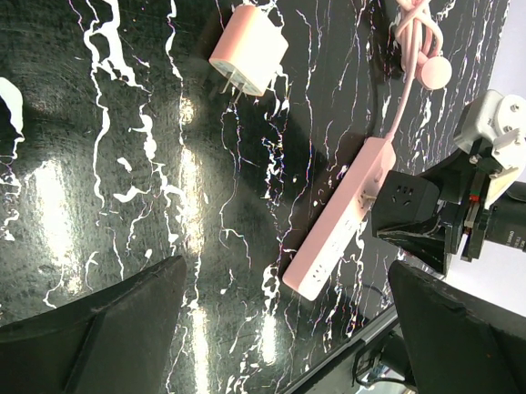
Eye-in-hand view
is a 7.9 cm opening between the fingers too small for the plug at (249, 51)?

No

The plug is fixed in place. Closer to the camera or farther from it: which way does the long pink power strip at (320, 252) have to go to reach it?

Closer

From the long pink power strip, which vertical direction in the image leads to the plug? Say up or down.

Up

